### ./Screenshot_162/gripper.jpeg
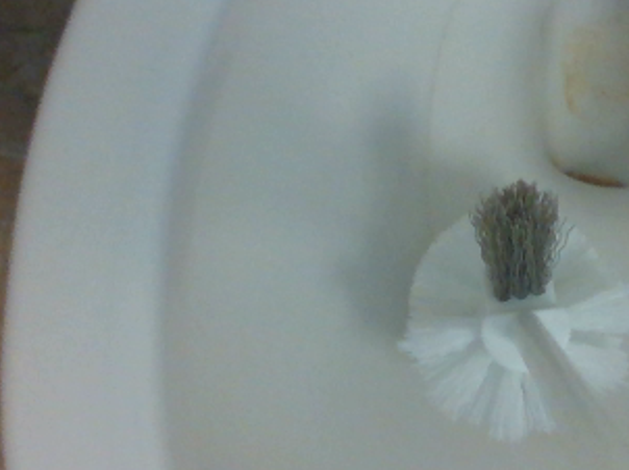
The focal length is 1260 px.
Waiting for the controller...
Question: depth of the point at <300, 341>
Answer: 44 cm.

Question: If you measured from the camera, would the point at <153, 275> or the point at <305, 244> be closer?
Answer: The point at <153, 275>.

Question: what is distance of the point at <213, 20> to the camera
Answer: 35 cm.

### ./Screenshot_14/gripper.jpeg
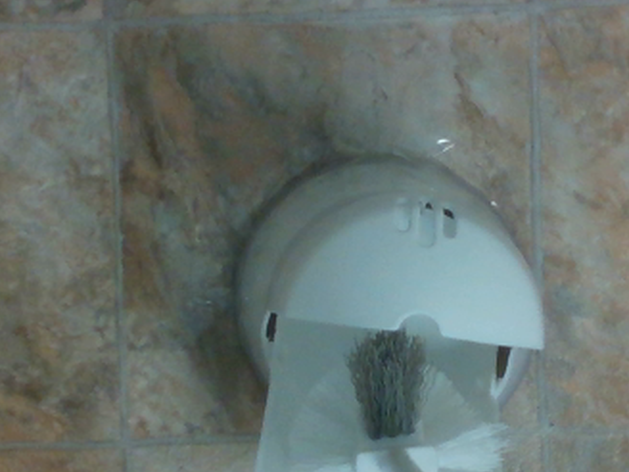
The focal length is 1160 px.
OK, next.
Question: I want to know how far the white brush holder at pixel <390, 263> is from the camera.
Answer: 37 cm.

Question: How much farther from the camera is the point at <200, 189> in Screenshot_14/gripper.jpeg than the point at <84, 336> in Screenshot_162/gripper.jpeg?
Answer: 22 cm.

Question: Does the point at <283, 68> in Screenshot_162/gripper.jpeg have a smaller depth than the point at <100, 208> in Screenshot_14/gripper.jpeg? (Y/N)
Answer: Y.

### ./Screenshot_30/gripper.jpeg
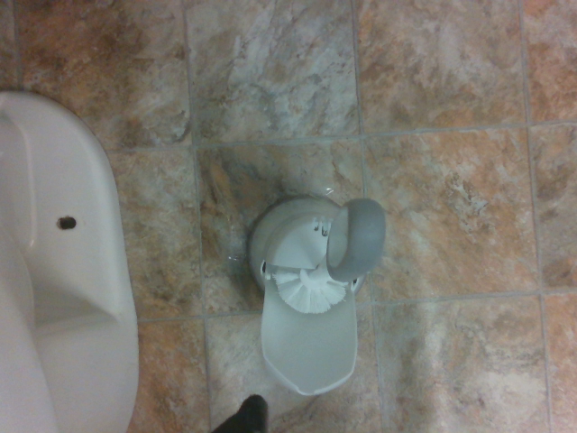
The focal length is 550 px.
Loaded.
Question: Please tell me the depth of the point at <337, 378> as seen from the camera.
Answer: 49 cm.

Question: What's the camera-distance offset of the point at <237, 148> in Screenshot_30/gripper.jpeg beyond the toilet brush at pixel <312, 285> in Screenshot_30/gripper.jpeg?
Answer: 11 cm.

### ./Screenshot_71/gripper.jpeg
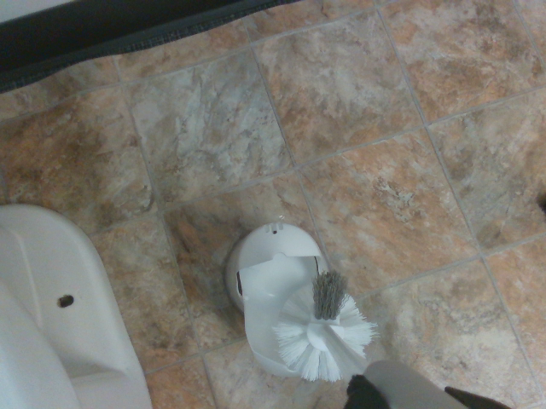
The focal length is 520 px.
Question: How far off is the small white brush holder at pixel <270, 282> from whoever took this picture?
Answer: 59 cm.

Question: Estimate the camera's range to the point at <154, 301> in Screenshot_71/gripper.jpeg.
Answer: 70 cm.

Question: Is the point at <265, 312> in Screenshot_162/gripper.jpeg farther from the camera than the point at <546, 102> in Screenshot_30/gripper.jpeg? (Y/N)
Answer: N.

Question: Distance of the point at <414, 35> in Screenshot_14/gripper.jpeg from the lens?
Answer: 55 cm.

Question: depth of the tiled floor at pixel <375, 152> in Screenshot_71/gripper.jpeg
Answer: 74 cm.

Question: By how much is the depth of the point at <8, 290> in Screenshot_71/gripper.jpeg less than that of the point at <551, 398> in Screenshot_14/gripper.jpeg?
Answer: 18 cm.

